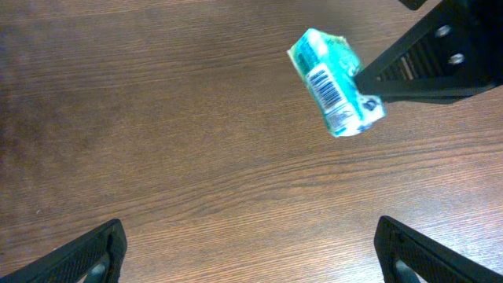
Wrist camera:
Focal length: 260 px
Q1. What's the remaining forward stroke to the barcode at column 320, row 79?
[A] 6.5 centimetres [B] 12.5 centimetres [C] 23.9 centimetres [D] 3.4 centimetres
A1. B

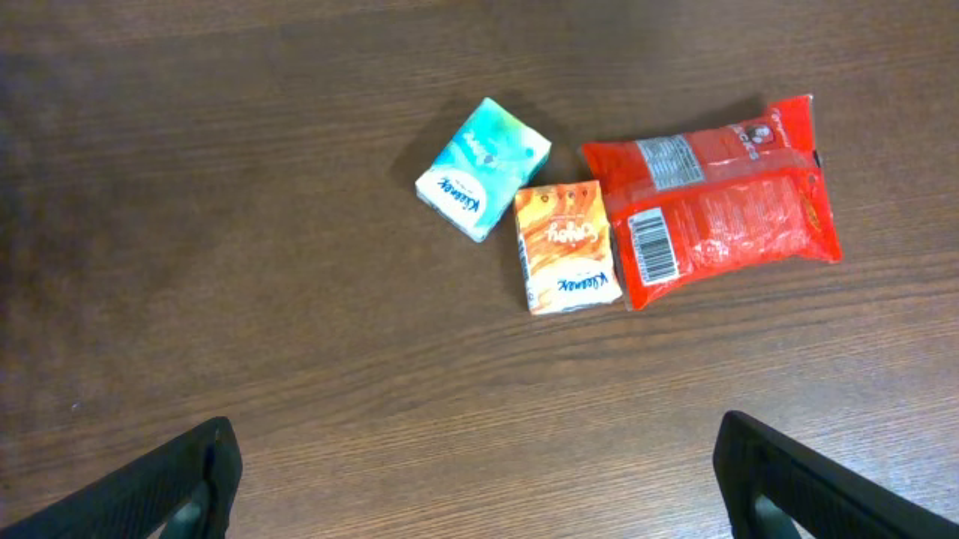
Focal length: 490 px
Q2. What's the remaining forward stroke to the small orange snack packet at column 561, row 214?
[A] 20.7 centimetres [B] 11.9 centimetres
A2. A

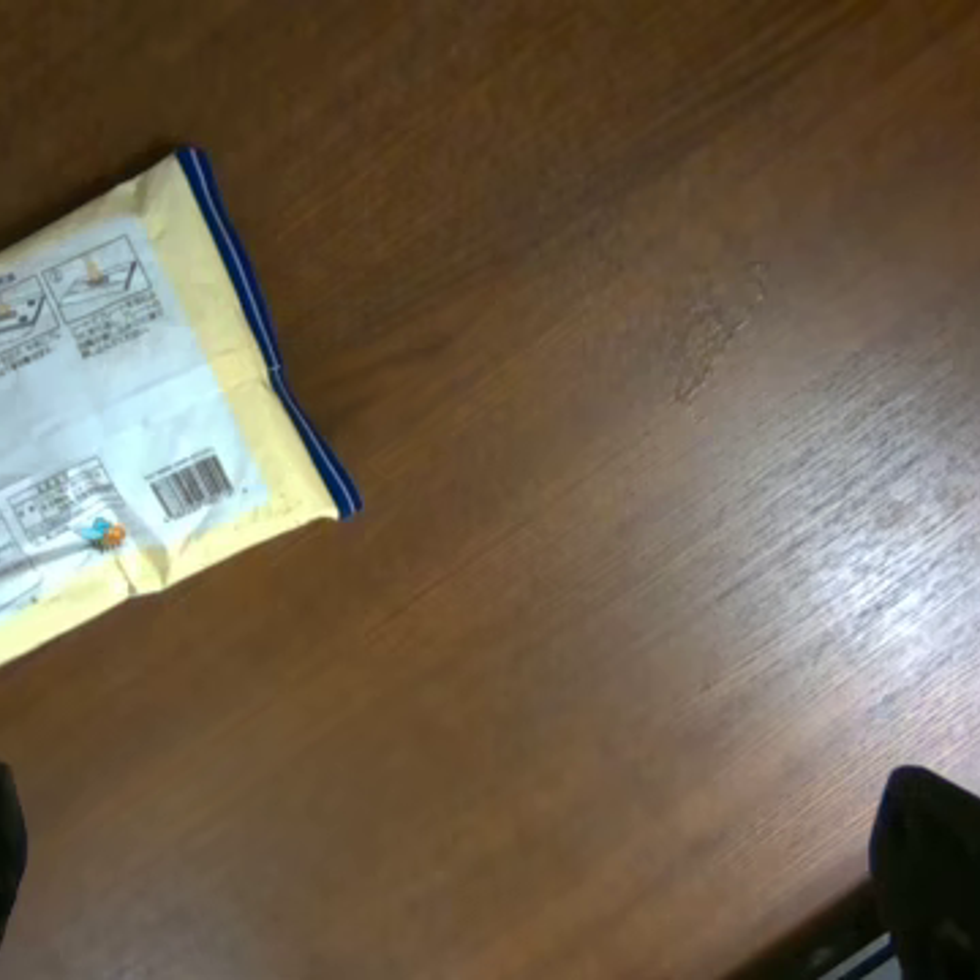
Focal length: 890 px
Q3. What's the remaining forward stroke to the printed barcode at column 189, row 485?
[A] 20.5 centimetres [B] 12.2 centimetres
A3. A

